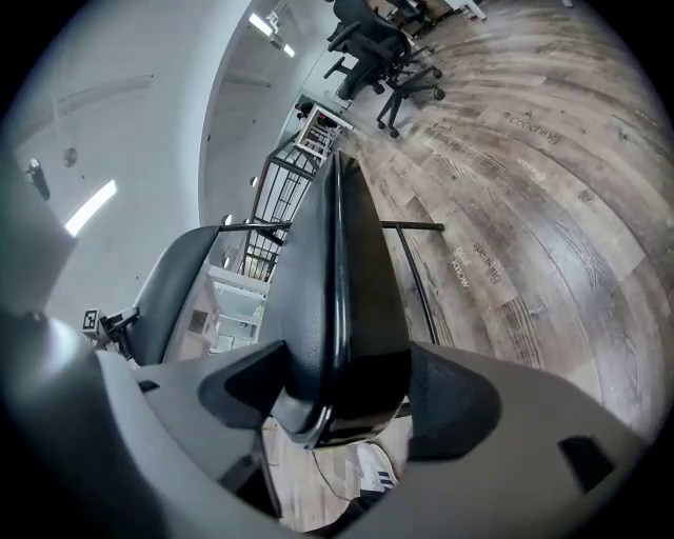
1. Please compare the surface at 236,365 and the surface at 430,252 and say which is nearer to the camera.
the surface at 236,365
2. Next: depth of the surface at 261,219 minus depth of the surface at 242,286. I need it in cm.
244.0 centimeters
3. Looking at this photo, what's the depth of the surface at 367,148 in cm?
127.7 centimeters
4. Checking: how far is the surface at 461,288 from my camera right now in cm?
34.2 centimeters
5. What's the depth to the surface at 439,253 in cm?
43.1 centimeters
